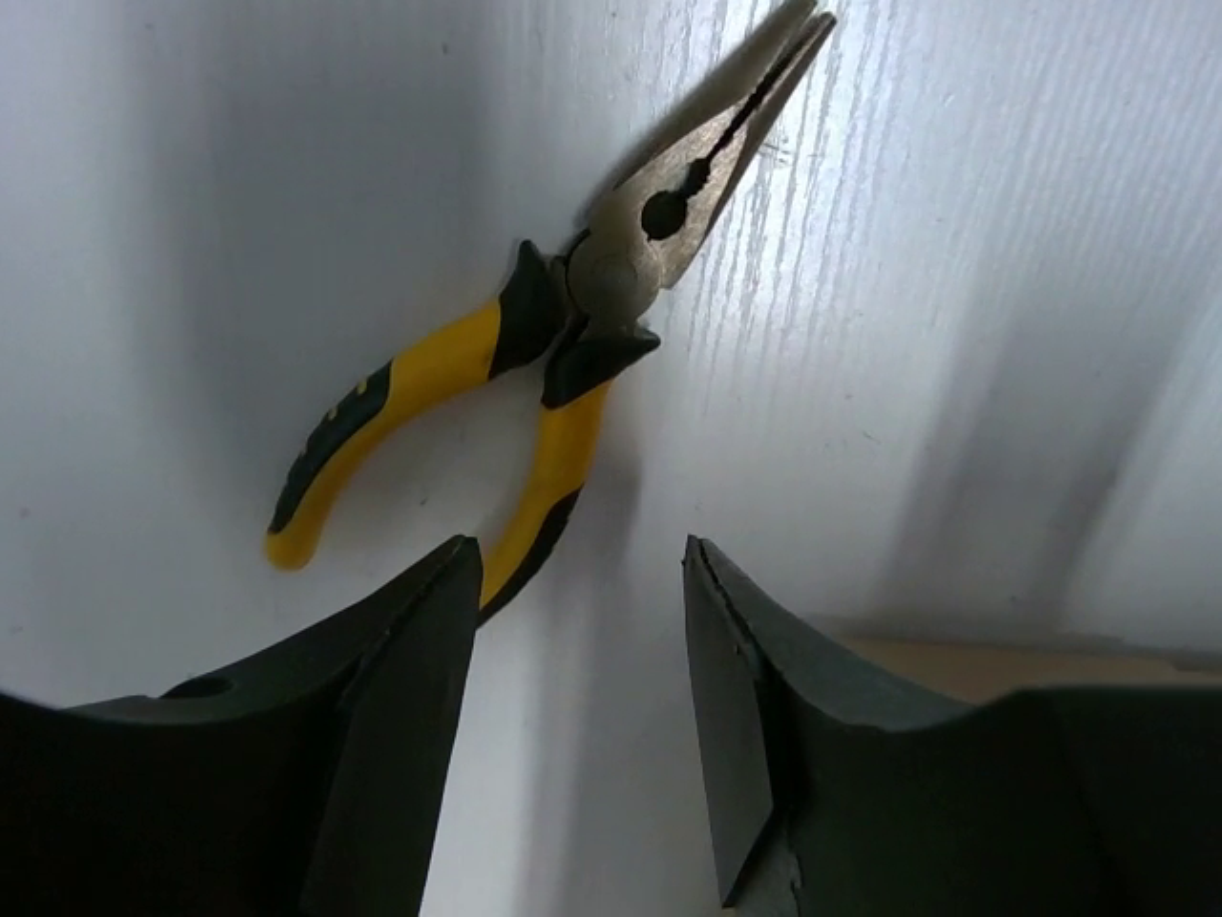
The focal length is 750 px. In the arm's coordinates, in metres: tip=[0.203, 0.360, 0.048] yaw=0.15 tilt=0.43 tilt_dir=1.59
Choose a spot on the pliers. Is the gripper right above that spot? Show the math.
Pliers: at (575, 304)
Spot straight below the gripper: (578, 500)
Error right in the picture: about 0.001 m
Error up in the picture: about 0.044 m
Picture right, in the arm's axes = (cos(yaw), sin(yaw)) = (cos(0.15), sin(0.15)) = (0.989, 0.149)
Picture up, in the arm's axes = (-sin(yaw), cos(yaw)) = (-0.149, 0.989)
Move = error right * picture right + error up * picture up = 0.001 * (0.989, 0.149) + 0.044 * (-0.149, 0.989) = (-0.006, 0.044) m
Target = tip + move = (0.203, 0.360) + (-0.006, 0.044) = (0.197, 0.404) m
Distance to move = sqrt((-0.006)^2 + 0.044^2) = 0.044 m
Lined up (within 0.02 m)? 0.044 >= 0.02, so no
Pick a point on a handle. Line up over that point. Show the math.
Handle: at (503, 335)
Spot straight below the gripper: (578, 500)
Error right in the picture: about -0.014 m
Error up in the picture: about 0.039 m
Picture right, in the arm's axes = (cos(yaw), sin(yaw)) = (cos(0.15), sin(0.15)) = (0.989, 0.149)
Picture up, in the arm's axes = (-sin(yaw), cos(yaw)) = (-0.149, 0.989)
Move = error right * picture right + error up * picture up = -0.014 * (0.989, 0.149) + 0.039 * (-0.149, 0.989) = (-0.020, 0.036) m
Target = tip + move = (0.203, 0.360) + (-0.020, 0.036) = (0.183, 0.396) m
Distance to move = sqrt((-0.020)^2 + 0.036^2) = 0.041 m
Lined up before the move (within 0.02 m)? 0.041 >= 0.02, so no
